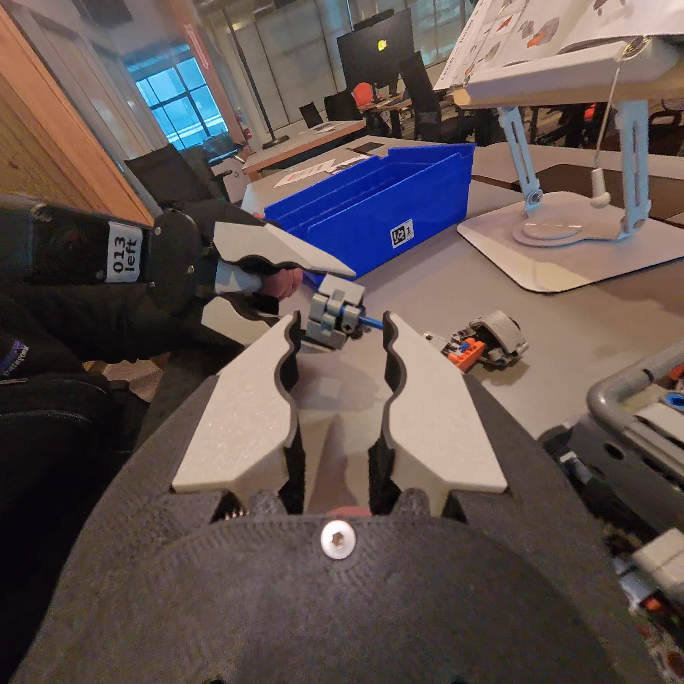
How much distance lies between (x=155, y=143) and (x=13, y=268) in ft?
19.61

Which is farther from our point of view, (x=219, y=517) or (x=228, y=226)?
(x=228, y=226)

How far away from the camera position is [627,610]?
4.5 cm

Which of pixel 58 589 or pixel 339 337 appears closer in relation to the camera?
pixel 58 589

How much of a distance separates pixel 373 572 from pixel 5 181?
813 millimetres

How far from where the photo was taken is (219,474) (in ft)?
0.21

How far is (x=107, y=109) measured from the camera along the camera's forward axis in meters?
3.57

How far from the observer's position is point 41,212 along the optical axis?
0.462ft

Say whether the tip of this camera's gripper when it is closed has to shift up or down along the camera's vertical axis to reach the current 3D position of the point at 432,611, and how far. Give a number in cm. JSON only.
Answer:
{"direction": "down", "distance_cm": 5.4}

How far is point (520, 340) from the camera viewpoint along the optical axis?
23.5 cm

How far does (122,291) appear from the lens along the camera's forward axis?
385mm

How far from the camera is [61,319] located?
348 mm

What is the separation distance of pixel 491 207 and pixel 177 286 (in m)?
0.49

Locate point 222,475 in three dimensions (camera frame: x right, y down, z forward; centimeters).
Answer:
(-2.6, 2.9, 6.3)

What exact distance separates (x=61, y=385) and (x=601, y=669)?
39.8cm

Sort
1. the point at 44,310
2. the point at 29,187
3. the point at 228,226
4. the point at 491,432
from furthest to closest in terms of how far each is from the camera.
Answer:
1. the point at 29,187
2. the point at 44,310
3. the point at 228,226
4. the point at 491,432

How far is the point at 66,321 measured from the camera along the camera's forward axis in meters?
0.35

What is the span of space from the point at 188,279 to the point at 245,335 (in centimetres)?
6.0

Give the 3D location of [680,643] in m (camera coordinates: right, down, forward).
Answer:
(0.091, 0.081, 0.077)

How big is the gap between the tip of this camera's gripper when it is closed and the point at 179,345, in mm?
333

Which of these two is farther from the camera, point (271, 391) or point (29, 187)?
point (29, 187)

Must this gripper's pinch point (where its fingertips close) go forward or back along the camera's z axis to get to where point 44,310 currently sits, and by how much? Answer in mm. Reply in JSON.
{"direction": "forward", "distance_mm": 184}

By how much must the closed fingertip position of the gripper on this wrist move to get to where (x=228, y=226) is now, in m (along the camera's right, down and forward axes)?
(-0.076, -0.062, 0.039)

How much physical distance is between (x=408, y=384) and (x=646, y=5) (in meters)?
0.30

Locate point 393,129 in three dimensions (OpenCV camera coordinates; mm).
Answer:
(796, -3257, 4405)

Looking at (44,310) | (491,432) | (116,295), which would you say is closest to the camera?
(491,432)

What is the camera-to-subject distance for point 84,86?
328.8 centimetres
